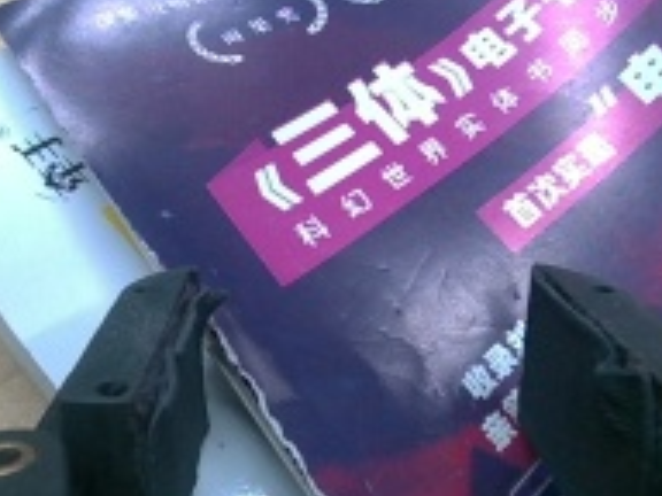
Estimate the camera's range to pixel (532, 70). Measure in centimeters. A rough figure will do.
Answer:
~14 cm
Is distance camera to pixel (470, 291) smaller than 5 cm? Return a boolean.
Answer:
false
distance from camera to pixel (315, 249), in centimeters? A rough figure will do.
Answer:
~11 cm
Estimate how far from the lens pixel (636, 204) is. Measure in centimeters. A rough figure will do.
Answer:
~12 cm
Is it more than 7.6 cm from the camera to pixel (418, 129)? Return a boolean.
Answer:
true
